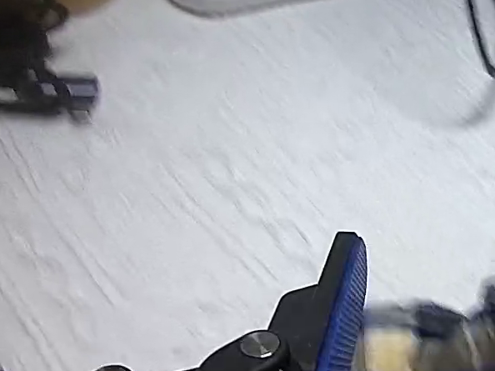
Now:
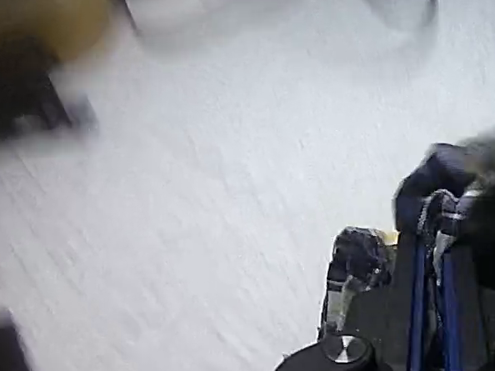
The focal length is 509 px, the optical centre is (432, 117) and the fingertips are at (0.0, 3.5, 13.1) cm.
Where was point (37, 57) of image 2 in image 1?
out of view
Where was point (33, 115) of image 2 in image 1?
[20, 77]
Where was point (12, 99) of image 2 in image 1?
out of view
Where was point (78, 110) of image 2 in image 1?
[80, 82]
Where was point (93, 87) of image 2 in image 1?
[101, 57]
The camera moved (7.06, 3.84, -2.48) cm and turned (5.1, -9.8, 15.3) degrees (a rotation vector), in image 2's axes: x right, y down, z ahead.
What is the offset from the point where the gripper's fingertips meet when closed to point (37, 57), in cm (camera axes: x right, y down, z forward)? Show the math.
In image 1: out of view, so can't triangulate
Depth ≈ 20.4 cm
Right of the camera ≈ -20.5 cm
Down from the camera ≈ -3.1 cm
Offset = (right, down, depth) − fingertips = (-20.5, -3.1, 20.4) − (0.0, 3.5, 13.1) = (-20.5, -6.6, 7.3) cm
Between the fingers? no
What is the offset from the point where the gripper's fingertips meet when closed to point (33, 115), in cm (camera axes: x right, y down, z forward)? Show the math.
In image 1: (20, 77)
Lens distortion: too large to triangulate
Depth ≈ 19.5 cm
Right of the camera ≈ -19.7 cm
Down from the camera ≈ -0.1 cm
Offset = (right, down, depth) − fingertips = (-19.7, -0.1, 19.5) − (0.0, 3.5, 13.1) = (-19.7, -3.6, 6.4) cm
Between the fingers? no
